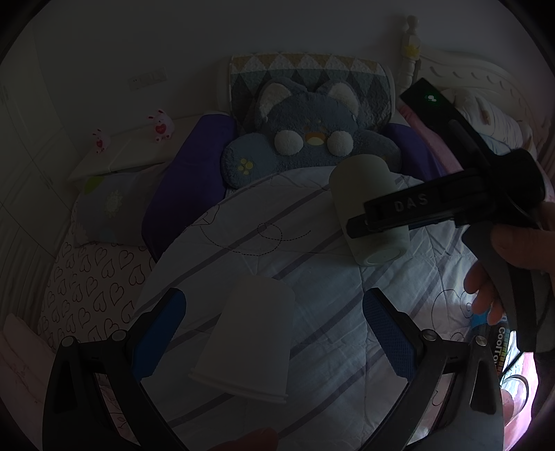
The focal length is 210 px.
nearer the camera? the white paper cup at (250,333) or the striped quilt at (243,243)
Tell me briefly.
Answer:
Closer: the white paper cup
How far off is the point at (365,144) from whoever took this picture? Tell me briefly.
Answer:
656 mm from the camera.
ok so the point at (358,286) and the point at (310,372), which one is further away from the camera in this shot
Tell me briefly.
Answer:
The point at (358,286) is further.
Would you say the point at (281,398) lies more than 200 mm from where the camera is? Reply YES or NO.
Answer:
NO
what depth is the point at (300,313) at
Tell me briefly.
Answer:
Around 191 mm.
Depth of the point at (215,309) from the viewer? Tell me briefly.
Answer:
The camera is 196 mm from the point at (215,309).
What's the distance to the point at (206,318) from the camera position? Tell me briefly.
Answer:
190 mm, roughly.
